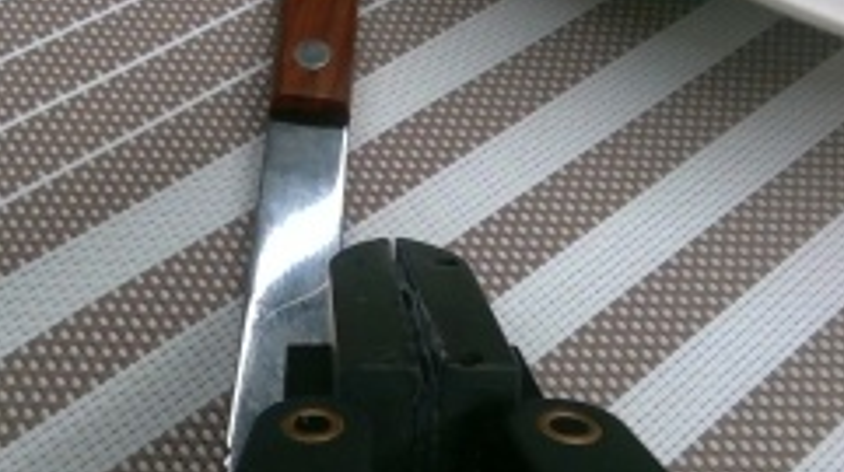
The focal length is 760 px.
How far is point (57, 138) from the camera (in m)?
0.125
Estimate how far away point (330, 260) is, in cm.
9.5
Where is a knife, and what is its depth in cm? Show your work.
Position in the image: (302, 180)
Edge pixels: (268, 148), (345, 157)
Size in pixels = sqrt((345 - 268)^2 + (157 - 148)^2) = 78 px
Physical size: about 1.2 cm
Depth = focal length * physical size / size in pixels = 760 * 1.2 / 78 = 11.7 cm
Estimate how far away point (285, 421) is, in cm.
7.0
